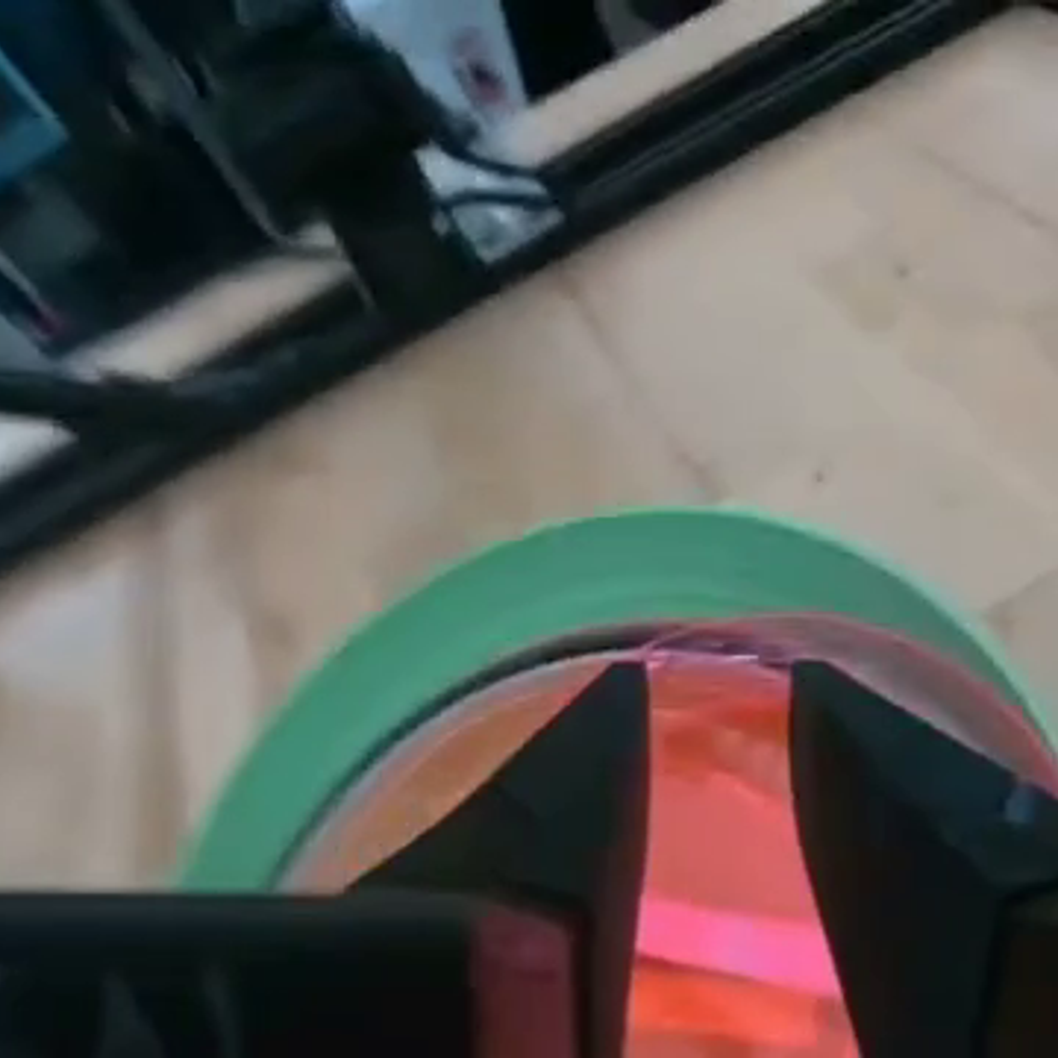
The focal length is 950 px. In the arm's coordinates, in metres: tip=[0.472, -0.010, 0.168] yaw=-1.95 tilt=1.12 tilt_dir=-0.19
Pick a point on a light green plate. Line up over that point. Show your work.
Light green plate: at (633, 568)
Spot straight below the gripper: (927, 1050)
Gap right in the image ≈ -0.056 m
Gap up in the image ≈ 0.130 m
Image right, in the arm's axes = (cos(yaw), sin(yaw)) = (cos(-1.95), sin(-1.95)) = (-0.370, -0.929)
Image up, in the arm's axes = (-sin(yaw), cos(yaw)) = (0.929, -0.370)
Move = gap right · image right + gap up · image up = -0.056 · (-0.370, -0.929) + 0.130 · (0.929, -0.370) = (0.141, 0.004) m
Target = tip + move = (0.472, -0.010) + (0.141, 0.004) = (0.613, -0.006) m
Length of the move = √(0.141² + 0.004²) = 0.141 m
Lined up to begin with (within 0.02 m)? 0.141 ≥ 0.02, so no
